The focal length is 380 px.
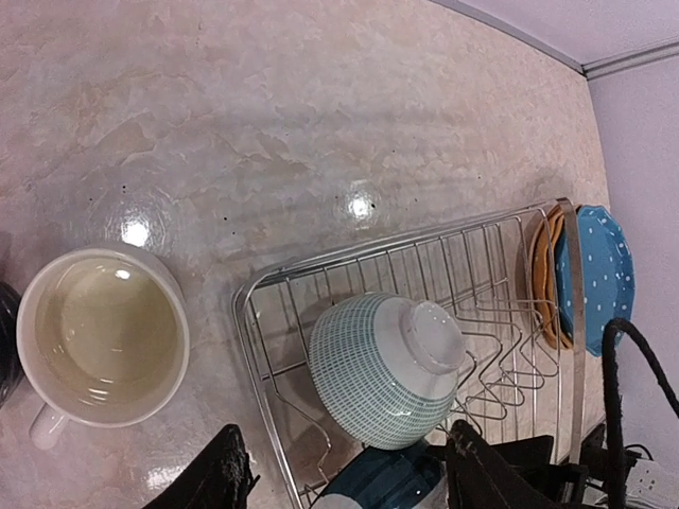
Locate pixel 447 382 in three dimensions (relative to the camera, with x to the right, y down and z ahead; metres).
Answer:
(0.065, 0.078, 0.215)

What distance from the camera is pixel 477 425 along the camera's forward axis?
0.390 meters

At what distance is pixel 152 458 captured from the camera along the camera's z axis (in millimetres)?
228

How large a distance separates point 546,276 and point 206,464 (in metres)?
0.415

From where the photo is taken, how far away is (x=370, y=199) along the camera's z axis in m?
0.324

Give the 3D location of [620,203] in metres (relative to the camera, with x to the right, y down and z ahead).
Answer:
(0.590, -0.110, 0.635)

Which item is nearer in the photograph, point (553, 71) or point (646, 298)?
point (553, 71)

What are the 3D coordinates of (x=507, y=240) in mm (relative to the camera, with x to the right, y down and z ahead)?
(200, -18, 419)

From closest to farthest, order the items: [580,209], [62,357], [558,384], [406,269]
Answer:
[62,357] < [406,269] < [580,209] < [558,384]

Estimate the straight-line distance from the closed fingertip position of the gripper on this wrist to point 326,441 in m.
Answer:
0.232

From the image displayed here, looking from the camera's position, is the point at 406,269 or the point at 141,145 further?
the point at 406,269

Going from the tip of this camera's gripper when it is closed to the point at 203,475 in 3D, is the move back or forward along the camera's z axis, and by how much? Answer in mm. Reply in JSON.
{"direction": "back", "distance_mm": 27}

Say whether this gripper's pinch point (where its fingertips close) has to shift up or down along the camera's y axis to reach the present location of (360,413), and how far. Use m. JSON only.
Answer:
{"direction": "down", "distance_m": 0.039}

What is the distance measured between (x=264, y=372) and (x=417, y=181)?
221 millimetres

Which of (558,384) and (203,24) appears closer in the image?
(203,24)

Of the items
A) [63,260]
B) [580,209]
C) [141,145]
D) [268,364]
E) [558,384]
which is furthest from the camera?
[558,384]

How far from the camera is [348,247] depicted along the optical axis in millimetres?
307

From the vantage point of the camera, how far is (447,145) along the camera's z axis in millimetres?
372

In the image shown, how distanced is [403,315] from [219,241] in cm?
13.9

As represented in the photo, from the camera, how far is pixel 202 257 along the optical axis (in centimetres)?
25.4

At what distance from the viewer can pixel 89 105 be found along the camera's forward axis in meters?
0.212

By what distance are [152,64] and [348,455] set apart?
0.366 m

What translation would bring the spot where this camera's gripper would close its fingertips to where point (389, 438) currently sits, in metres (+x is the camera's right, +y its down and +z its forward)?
(0.028, 0.057, 0.108)

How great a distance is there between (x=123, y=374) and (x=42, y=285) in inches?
4.07

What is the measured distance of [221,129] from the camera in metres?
0.261

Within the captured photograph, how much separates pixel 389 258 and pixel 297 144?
0.417 ft

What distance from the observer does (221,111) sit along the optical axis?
0.261m
